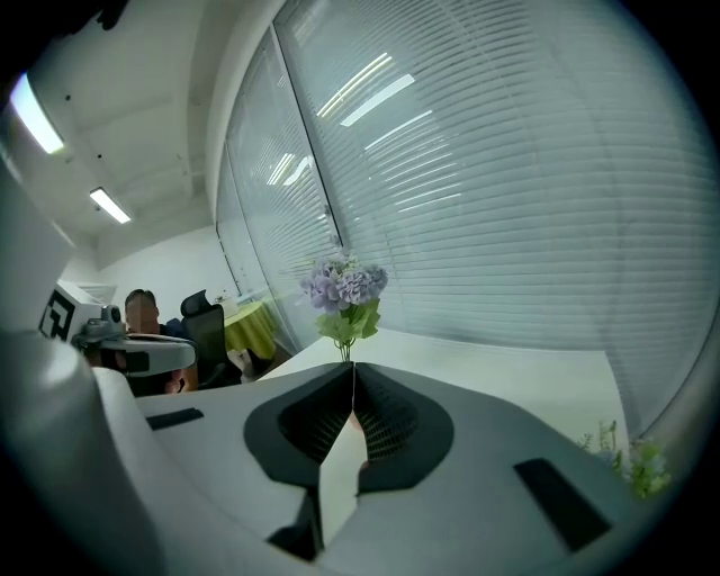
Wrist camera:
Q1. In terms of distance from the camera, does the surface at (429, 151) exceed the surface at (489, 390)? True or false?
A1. true

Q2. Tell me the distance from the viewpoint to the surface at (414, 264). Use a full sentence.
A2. In this image, the depth of the surface at (414, 264) is roughly 42.2 cm.

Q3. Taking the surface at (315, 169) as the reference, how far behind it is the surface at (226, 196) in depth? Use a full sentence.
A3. The distance from the camera to the surface at (226, 196) exceeds that to the surface at (315, 169) by 103.1 cm.

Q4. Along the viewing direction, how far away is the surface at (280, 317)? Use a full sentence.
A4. Along the camera's viewing axis, the surface at (280, 317) is 155.2 cm out.

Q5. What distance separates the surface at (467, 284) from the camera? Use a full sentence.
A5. The distance between the lens and the surface at (467, 284) is 34.6 cm.

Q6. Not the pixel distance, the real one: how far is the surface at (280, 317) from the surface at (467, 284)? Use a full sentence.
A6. As the crow flies, the surface at (280, 317) to the surface at (467, 284) is 160.4 cm.

